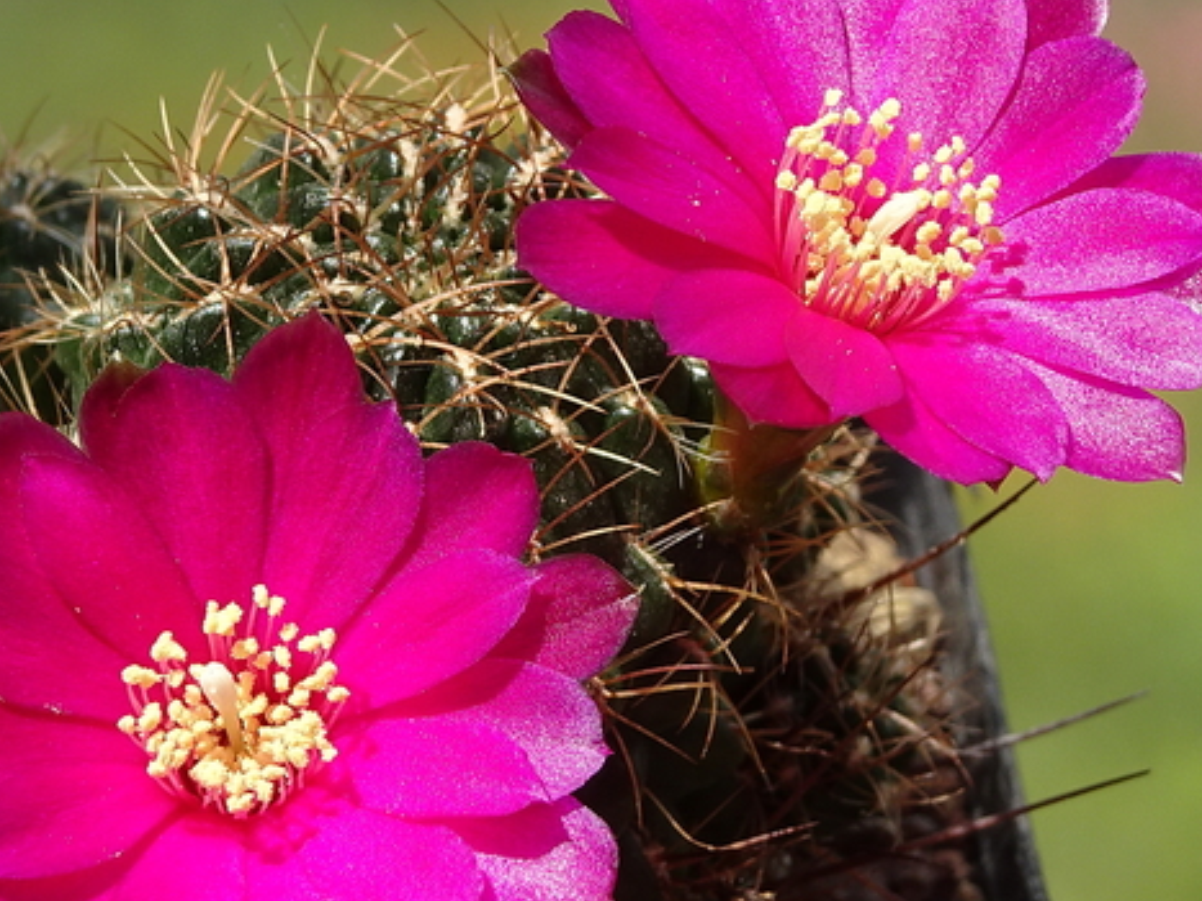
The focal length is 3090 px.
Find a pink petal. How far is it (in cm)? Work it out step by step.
Position in the image: (328, 472)
Opposite edges: (305, 320), (348, 616)
Apparent span = √((348 − 305)² + (616 − 320)²) = 299 px
Physical span ≈ 1.5 cm
Distance = focal length × physical span ÷ apparent span = 3090 × 1.5 ÷ 299 = 15.5 cm
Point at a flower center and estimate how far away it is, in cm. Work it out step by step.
Position in the image: (238, 706)
Opposite edges: (150, 768), (335, 637)
Apparent span = √((335 − 150)² + (768 − 637)²) = 227 px
Physical span ≈ 1.1 cm
Distance = focal length × physical span ÷ apparent span = 3090 × 1.1 ÷ 227 = 15.0 cm
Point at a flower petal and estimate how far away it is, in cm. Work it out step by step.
Position in the image: (191, 474)
Opposite edges: (150, 374), (243, 601)
Apparent span = √((243 − 150)² + (601 − 374)²) = 245 px
Physical span ≈ 1.2 cm
Distance = focal length × physical span ÷ apparent span = 3090 × 1.2 ÷ 245 = 15.1 cm
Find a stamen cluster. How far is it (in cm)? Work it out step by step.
Position in the image: (881, 220)
Opposite edges: (812, 122), (945, 302)
Apparent span = √((945 − 812)² + (302 − 122)²) = 224 px
Physical span ≈ 1.1 cm
Distance = focal length × physical span ÷ apparent span = 3090 × 1.1 ÷ 224 = 15.2 cm
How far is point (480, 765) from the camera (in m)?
0.145
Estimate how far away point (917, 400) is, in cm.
14.9
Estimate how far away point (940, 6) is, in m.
0.162
